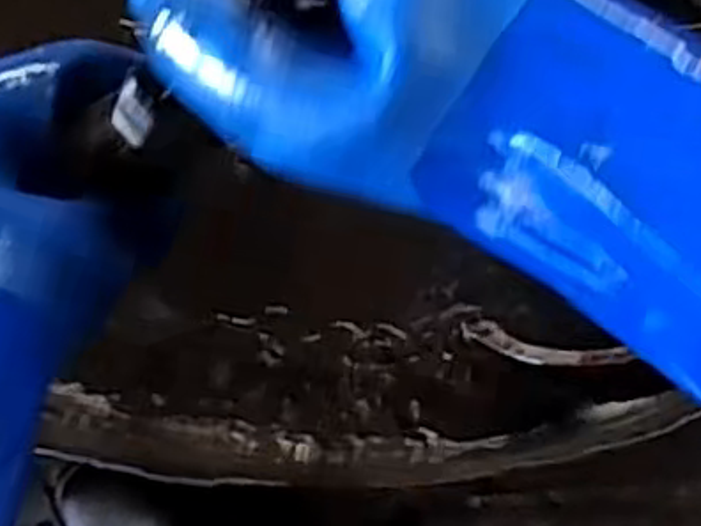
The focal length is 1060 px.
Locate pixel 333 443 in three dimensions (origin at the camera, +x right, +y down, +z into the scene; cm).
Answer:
(-0.4, 8.4, 51.0)

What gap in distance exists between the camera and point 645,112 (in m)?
0.257

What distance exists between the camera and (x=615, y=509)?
0.793 m

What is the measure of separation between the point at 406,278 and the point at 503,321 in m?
0.058

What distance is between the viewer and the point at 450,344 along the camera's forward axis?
0.497 meters

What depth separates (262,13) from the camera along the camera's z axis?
296 millimetres

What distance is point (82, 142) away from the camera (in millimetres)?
386

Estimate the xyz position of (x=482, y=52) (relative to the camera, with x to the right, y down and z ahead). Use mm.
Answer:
(35, -55, 274)

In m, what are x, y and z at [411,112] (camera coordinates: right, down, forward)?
(0.018, -0.040, 0.281)

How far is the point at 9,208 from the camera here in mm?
366

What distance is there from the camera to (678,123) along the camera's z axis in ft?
0.827

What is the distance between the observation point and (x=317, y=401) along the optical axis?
0.511 metres

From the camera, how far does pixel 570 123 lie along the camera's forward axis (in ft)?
0.874
